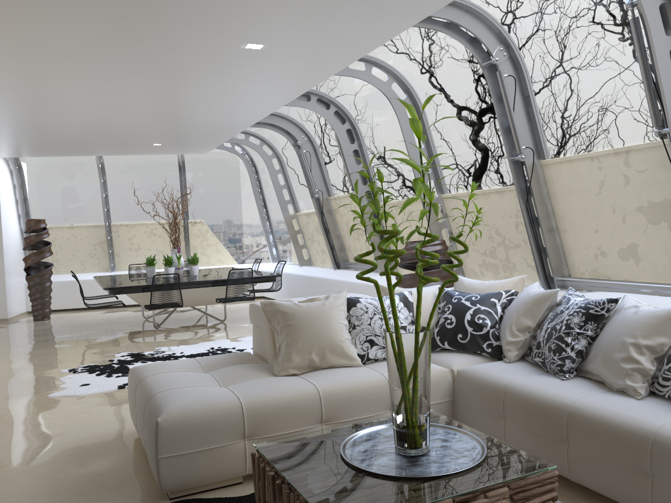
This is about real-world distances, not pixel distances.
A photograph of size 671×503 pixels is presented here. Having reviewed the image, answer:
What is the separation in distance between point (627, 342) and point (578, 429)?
530mm

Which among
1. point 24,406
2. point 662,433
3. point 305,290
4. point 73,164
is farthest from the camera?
point 73,164

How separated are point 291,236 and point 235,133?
2.75 metres

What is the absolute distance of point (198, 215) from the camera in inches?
483

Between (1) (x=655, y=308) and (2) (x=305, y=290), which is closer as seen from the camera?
(1) (x=655, y=308)

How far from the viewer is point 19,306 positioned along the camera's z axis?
11.1 metres

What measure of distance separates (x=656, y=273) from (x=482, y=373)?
80.5 inches

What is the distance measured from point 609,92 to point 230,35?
2.95 metres

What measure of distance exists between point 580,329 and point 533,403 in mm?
543

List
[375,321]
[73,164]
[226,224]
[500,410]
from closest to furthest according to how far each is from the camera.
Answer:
1. [500,410]
2. [375,321]
3. [73,164]
4. [226,224]

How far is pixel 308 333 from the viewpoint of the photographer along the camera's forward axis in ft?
12.3

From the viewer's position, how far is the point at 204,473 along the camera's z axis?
305 cm

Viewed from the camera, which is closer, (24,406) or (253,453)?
(253,453)

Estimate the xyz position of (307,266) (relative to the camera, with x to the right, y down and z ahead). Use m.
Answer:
(-0.52, 0.28, 10.75)

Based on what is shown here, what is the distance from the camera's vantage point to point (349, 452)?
2.49 metres

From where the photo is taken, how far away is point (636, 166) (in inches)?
174

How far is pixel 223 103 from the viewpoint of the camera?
22.1 ft

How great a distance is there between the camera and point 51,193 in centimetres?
1156

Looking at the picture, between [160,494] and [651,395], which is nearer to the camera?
[651,395]

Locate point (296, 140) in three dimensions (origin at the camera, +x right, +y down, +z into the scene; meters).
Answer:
(-0.62, -1.78, 9.30)

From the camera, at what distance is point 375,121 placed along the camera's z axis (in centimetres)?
752

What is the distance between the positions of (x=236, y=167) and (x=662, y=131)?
927cm

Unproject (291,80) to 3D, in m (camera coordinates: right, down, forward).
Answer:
(-0.44, -1.72, 5.83)
